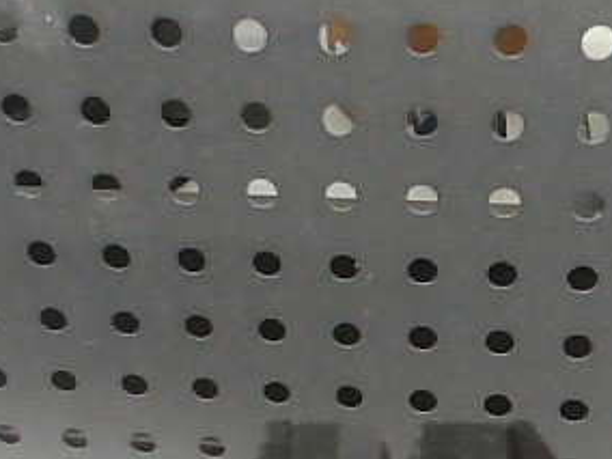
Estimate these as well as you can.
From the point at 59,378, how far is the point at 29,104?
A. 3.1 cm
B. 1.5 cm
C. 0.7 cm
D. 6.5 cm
D
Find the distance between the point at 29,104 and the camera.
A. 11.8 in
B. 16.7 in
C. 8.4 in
C
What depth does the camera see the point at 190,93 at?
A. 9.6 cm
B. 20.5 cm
B
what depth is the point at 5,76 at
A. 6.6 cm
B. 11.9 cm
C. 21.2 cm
C
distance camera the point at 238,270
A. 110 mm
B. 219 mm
B
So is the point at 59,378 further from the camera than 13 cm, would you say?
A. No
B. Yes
B
